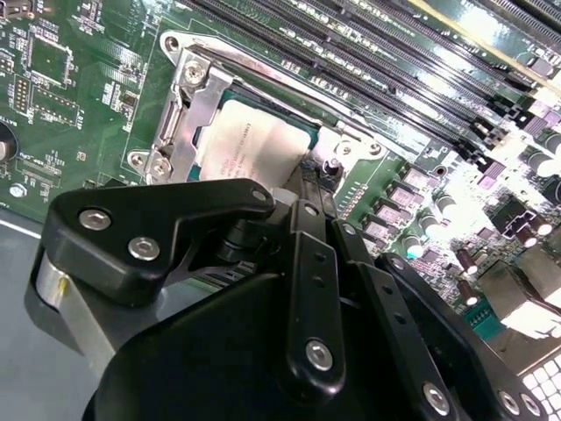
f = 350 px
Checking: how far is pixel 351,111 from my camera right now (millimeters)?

~143 mm

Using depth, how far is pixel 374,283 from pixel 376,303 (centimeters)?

~0.8 cm

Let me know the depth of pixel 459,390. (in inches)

~3.3 in

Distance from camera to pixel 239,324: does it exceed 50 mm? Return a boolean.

true

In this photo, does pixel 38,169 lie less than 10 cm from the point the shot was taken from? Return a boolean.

false

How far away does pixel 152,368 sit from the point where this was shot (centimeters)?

~5.4 cm

